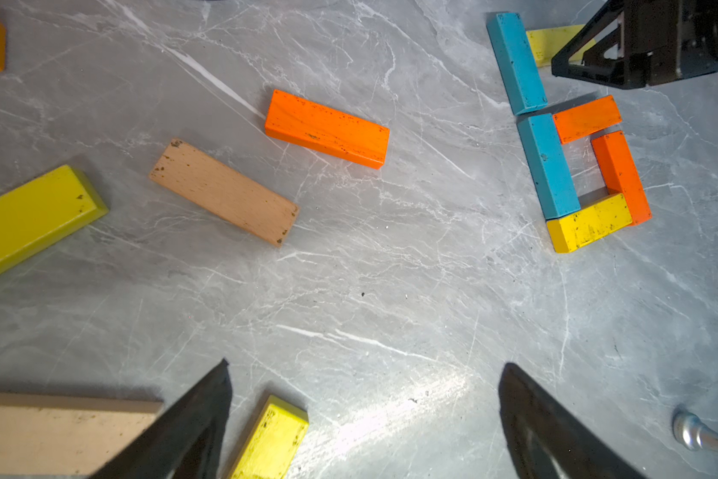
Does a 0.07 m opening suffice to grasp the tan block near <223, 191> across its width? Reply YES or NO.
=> YES
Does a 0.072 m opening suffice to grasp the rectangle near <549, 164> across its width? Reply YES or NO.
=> YES
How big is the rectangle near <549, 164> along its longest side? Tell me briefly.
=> Best guess, 0.090 m.
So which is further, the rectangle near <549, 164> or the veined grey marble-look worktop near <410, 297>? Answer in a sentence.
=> It's the rectangle.
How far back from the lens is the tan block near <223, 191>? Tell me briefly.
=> Roughly 0.184 m.
